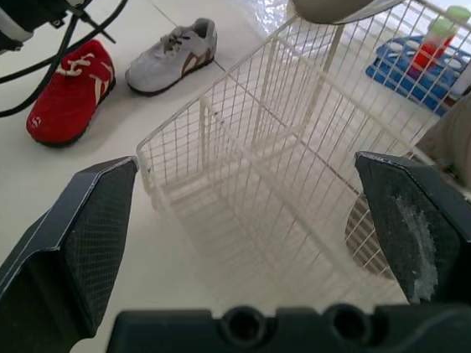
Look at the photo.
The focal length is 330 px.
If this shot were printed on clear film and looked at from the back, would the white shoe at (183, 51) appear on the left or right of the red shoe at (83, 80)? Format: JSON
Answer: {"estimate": "left"}
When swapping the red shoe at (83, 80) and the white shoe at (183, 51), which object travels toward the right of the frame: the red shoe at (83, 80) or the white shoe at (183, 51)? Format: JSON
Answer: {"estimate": "the red shoe"}
